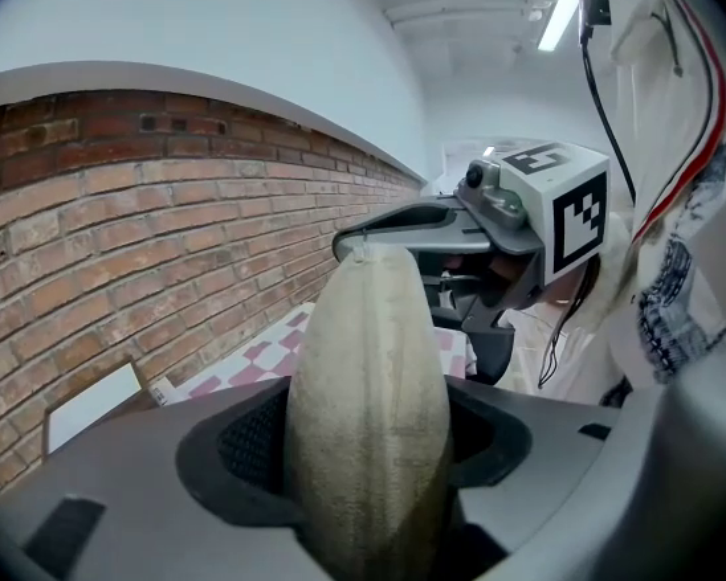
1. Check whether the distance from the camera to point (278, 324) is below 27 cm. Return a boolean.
False
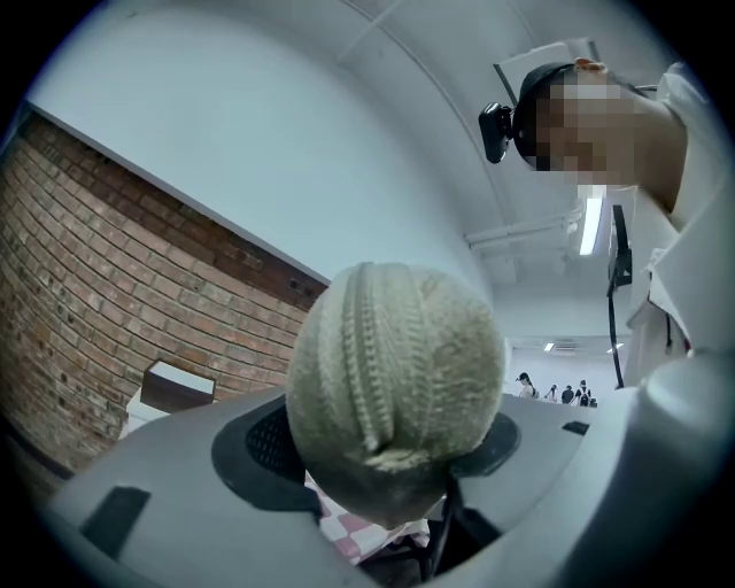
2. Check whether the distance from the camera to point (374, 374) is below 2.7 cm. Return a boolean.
False
